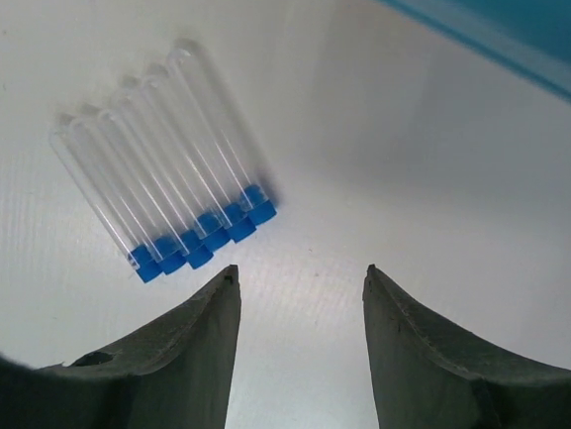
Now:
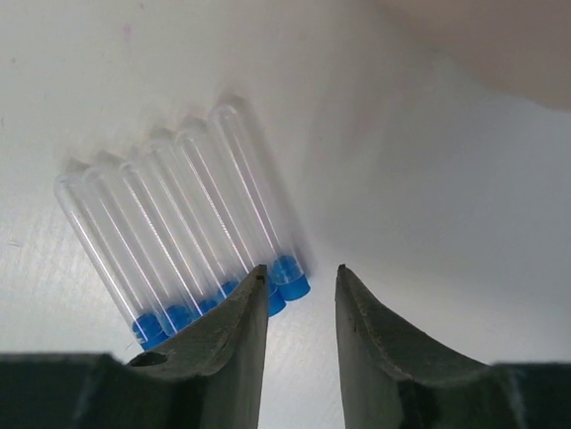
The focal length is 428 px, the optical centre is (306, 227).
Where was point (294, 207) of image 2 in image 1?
[254, 139]
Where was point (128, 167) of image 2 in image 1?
[107, 116]
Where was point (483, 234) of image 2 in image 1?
[441, 150]
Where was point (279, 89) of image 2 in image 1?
[225, 28]
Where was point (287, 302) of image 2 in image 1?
[257, 227]
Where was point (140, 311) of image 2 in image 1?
[134, 243]
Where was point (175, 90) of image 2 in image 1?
[136, 41]
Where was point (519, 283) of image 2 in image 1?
[485, 198]
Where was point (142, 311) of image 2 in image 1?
[136, 243]
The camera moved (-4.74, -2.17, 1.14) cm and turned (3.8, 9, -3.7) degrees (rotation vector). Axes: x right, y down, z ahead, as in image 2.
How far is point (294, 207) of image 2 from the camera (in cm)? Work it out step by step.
Match in image 1: (254, 139)
Lens distortion: small
With the camera's turn undone = (254, 139) rotated by (-3.8, -9, 3.7) degrees = (190, 161)
Parallax in x = 190 − 294 = -104 px
Pixels from centre = 190 − 306 = -116 px
Depth = (focal length × move right − pixels from centre × move ahead) ÷ parallax = (428 × (-4.74) − (-116) × 1.14) ÷ (-104) = (-2028.72 − (-132.24)) ÷ (-104) = -1896.48 ÷ (-104) = 18.2 cm
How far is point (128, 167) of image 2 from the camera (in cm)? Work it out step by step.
Match in image 1: (107, 116)
Lens distortion: small
With the camera's turn undone = (107, 116) rotated by (-3.8, -9, 3.7) degrees = (30, 122)
Parallax in x = 30 − 128 = -98 px
Pixels from centre = 30 − 306 = -276 px
Depth = (focal length × move right − pixels from centre × move ahead) ÷ parallax = (428 × (-4.74) − (-276) × 1.14) ÷ (-98) = (-2028.72 − (-314.64)) ÷ (-98) = -1714.08 ÷ (-98) = 17.5 cm
